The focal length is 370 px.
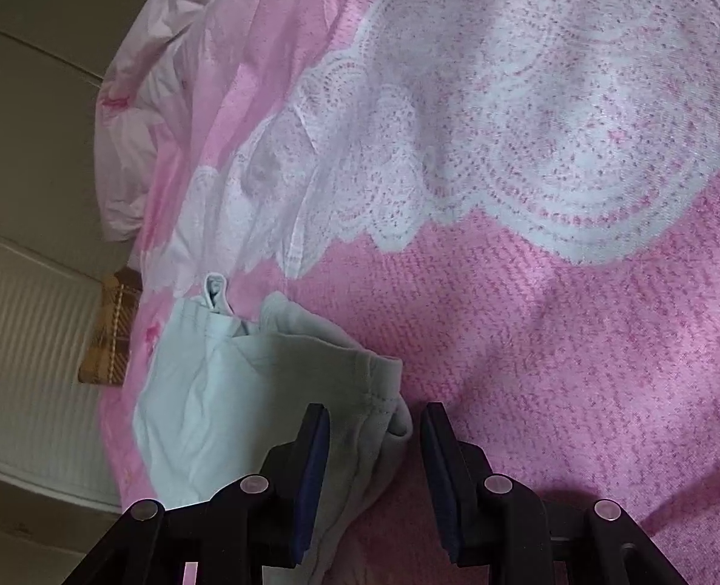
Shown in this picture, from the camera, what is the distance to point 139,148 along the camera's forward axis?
0.662m

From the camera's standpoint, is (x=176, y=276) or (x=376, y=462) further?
(x=176, y=276)

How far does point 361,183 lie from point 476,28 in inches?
3.30

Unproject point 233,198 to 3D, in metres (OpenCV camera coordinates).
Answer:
(-0.111, -0.084, 0.311)

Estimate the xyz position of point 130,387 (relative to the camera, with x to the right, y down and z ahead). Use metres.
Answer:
(-0.355, 0.141, 0.486)

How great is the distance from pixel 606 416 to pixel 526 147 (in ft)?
0.245

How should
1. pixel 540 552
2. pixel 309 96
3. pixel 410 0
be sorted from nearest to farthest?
1. pixel 540 552
2. pixel 410 0
3. pixel 309 96

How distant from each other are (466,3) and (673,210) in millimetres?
109

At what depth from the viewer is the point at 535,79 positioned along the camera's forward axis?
3.56 inches

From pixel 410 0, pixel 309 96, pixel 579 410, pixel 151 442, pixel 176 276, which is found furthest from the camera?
pixel 176 276

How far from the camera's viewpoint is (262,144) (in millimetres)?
255

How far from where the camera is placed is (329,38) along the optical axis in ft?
0.602

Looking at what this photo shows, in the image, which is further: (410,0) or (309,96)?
(309,96)

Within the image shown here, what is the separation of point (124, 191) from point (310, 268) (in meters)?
0.762

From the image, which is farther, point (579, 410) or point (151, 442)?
point (151, 442)

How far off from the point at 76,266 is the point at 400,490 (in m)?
1.663

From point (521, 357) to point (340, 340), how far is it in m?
0.076

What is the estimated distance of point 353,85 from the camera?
0.177 m

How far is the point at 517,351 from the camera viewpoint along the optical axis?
0.088 metres

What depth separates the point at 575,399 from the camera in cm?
7.2

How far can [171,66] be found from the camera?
493mm

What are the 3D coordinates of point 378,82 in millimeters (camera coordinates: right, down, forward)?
(8, -100, 158)

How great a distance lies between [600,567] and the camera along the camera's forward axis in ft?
0.139
